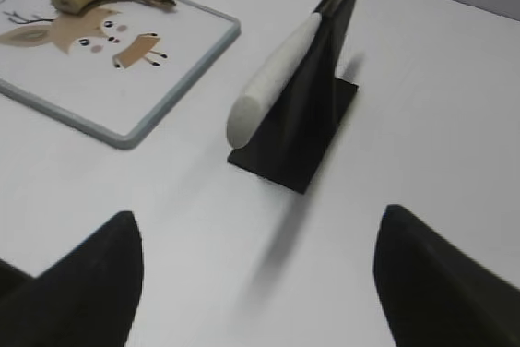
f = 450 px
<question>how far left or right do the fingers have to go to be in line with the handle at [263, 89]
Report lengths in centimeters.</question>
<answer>right by 0.4</answer>
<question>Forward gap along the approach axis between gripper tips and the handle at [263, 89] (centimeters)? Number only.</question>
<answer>15.7</answer>
